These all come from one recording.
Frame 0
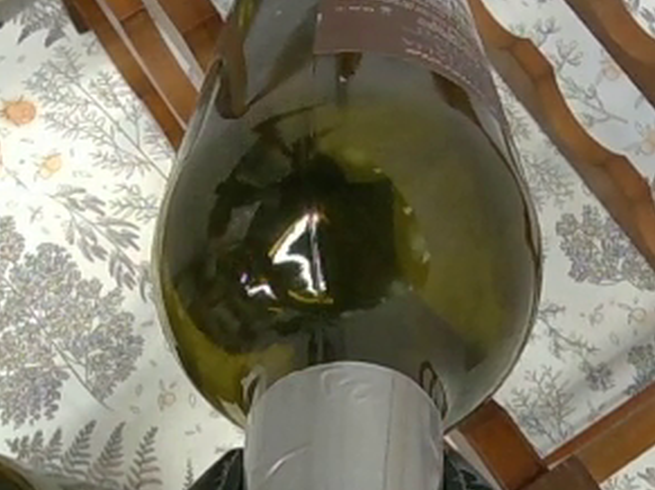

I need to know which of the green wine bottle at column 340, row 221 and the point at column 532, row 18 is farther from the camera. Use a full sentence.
Of the green wine bottle at column 340, row 221 and the point at column 532, row 18, the one farther from the camera is the point at column 532, row 18.
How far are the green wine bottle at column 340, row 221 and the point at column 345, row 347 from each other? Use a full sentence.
Going straight from the green wine bottle at column 340, row 221 to the point at column 345, row 347 covers 2.1 cm.
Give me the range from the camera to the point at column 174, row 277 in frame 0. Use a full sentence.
The point at column 174, row 277 in frame 0 is at a depth of 15.3 cm.
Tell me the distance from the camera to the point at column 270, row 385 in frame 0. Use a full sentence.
Relative to the camera, the point at column 270, row 385 in frame 0 sits at a depth of 13.2 cm.
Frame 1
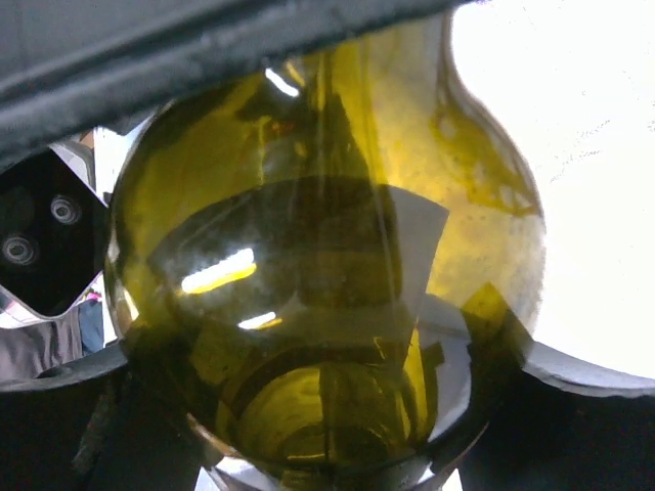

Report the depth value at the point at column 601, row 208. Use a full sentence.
The point at column 601, row 208 is at a depth of 32.9 cm.
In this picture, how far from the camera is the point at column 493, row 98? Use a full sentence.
In this image, the depth of the point at column 493, row 98 is roughly 38.9 cm.
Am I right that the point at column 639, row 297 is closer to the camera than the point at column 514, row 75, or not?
Yep
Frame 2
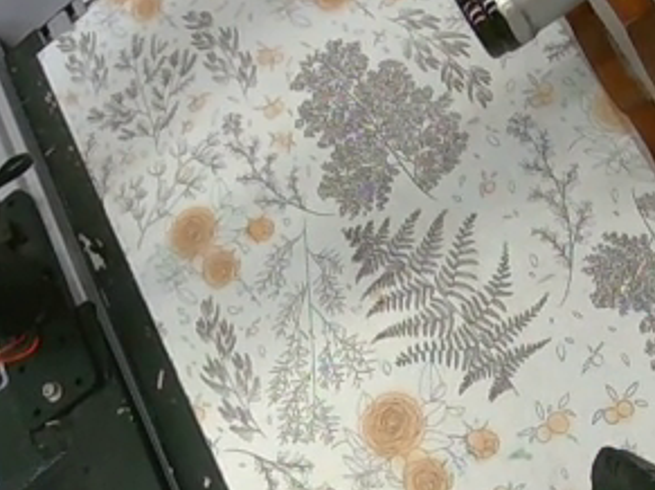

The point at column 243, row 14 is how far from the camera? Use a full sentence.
In this image, the depth of the point at column 243, row 14 is roughly 70.3 cm.
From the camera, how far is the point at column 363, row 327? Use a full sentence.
The depth of the point at column 363, row 327 is 55.5 cm.
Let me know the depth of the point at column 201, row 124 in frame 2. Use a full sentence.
The point at column 201, row 124 in frame 2 has a depth from the camera of 67.9 cm.
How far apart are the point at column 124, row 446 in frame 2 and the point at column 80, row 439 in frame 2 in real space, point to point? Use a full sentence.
The segment joining the point at column 124, row 446 in frame 2 and the point at column 80, row 439 in frame 2 has a length of 3.9 cm.
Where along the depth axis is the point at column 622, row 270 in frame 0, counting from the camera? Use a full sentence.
The depth of the point at column 622, row 270 in frame 0 is 55.4 cm.
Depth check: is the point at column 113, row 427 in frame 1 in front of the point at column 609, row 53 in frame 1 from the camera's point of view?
Yep
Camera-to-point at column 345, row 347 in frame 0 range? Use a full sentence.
From where the picture was taken, the point at column 345, row 347 in frame 0 is about 13.2 cm away.
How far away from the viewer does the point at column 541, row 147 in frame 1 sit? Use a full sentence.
From where the picture was taken, the point at column 541, row 147 in frame 1 is about 36.0 cm away.
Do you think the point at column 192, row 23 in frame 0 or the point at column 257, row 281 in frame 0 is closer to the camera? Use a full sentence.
Of the point at column 192, row 23 in frame 0 and the point at column 257, row 281 in frame 0, the shallower in depth is the point at column 257, row 281 in frame 0.
